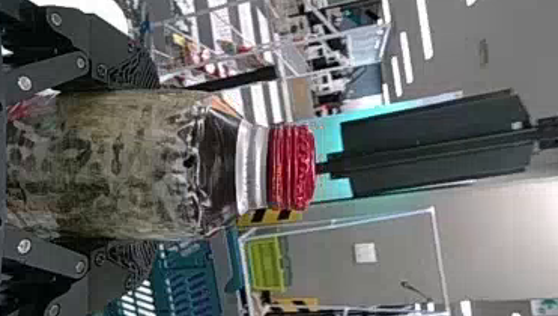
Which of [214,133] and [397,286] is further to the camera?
[397,286]

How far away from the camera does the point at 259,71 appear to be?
167.2 centimetres

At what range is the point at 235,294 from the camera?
1.582 ft

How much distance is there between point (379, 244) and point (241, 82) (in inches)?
52.41

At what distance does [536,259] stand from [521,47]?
199.5 cm

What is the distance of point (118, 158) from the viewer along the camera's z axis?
0.404ft

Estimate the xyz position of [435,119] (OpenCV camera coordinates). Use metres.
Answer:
(0.647, -0.158, 1.346)

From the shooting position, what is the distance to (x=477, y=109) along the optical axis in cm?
131.5

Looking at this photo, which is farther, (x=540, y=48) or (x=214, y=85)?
(x=540, y=48)

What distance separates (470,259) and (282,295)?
122.9cm

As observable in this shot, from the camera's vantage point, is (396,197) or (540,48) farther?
(540,48)

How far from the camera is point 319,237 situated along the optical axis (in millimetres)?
2183

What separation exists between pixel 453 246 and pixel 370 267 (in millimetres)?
517

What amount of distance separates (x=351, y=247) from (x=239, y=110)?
216.1 cm

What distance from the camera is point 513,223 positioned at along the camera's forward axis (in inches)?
73.82

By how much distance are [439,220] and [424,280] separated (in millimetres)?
399

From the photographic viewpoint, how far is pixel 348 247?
7.014 ft

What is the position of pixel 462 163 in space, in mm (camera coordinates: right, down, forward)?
(743, 22, 1314)

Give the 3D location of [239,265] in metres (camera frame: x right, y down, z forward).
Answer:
(-0.058, 0.161, 0.482)

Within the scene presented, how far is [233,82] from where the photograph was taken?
1.706 metres

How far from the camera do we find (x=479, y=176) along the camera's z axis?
4.465ft

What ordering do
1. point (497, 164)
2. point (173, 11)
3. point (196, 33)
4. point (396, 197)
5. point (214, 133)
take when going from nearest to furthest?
point (214, 133), point (497, 164), point (396, 197), point (173, 11), point (196, 33)

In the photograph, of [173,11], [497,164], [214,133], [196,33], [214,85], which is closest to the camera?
[214,133]
